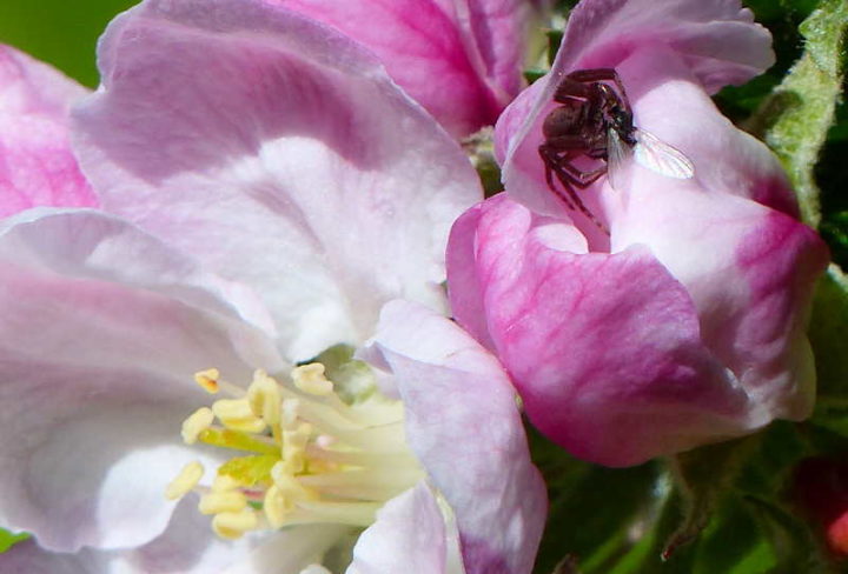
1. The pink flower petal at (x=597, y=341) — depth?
3.8 in.
